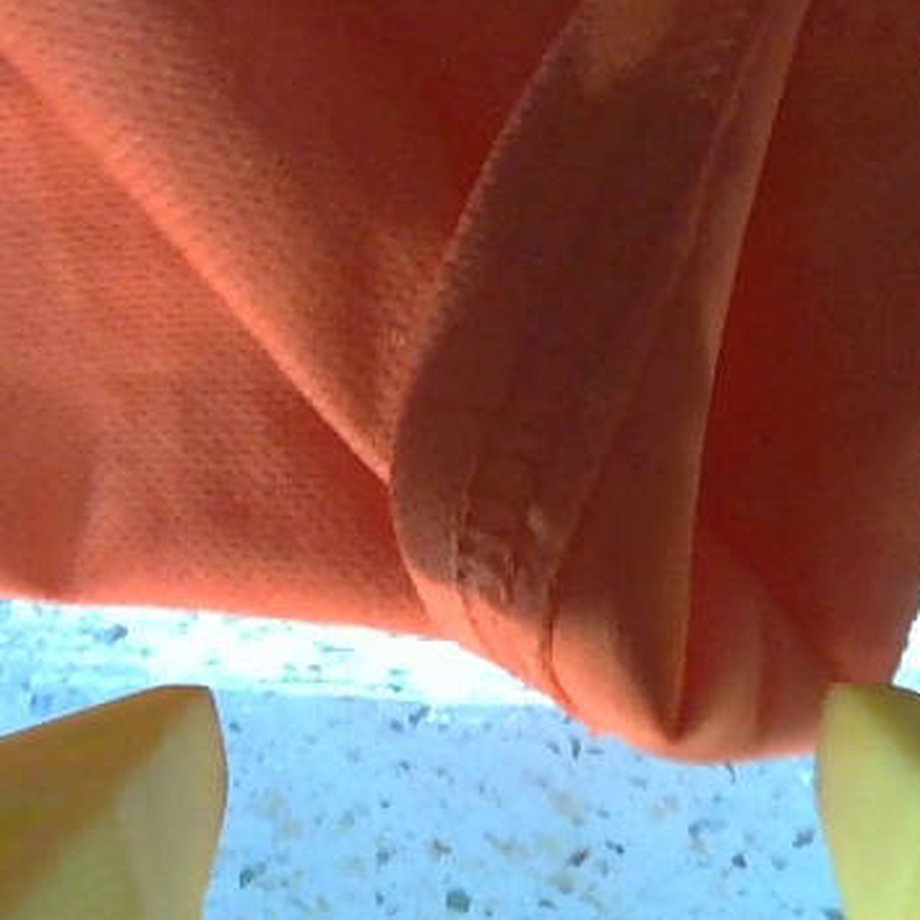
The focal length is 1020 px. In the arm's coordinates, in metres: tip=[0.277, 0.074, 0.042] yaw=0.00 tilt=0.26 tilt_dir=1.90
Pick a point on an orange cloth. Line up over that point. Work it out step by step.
Orange cloth: pixel (235, 152)
Where the gripper would land: (522, 716)
Gap right in the picture ≈ -0.027 m
Gap up in the picture ≈ 0.053 m
Picture right, in the arm's axes = (cos(yaw), sin(yaw)) = (cos(0.00), sin(0.00)) = (1.000, 0.000)
Picture up, in the arm's axes = (-sin(yaw), cos(yaw)) = (0.000, 1.000)
Move = gap right × picture right + gap up × picture up = -0.027 × (1.000, 0.000) + 0.053 × (0.000, 1.000) = (-0.027, 0.053) m
New position = tip + move = (0.277, 0.074) + (-0.027, 0.053) = (0.250, 0.127) m
Distance to move = √((-0.027)² + 0.053²) = 0.059 m
Lined up to begin with (within 0.02 m)? 0.059 ≥ 0.02, so no
